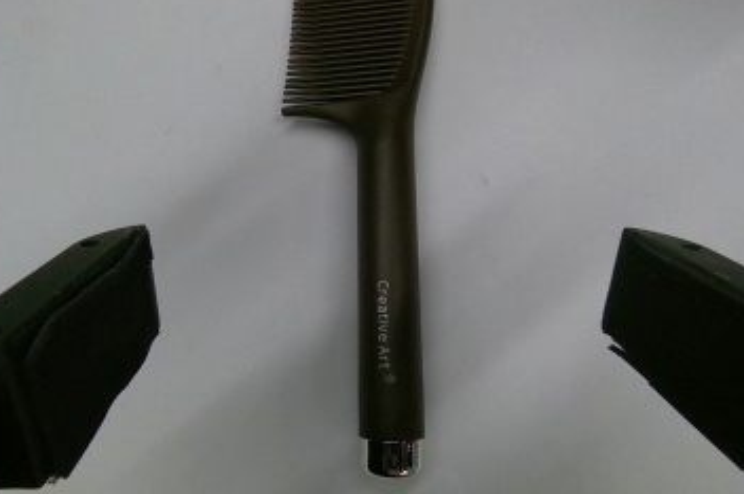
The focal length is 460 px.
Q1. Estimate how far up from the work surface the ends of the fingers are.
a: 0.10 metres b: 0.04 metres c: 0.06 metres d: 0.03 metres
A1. b

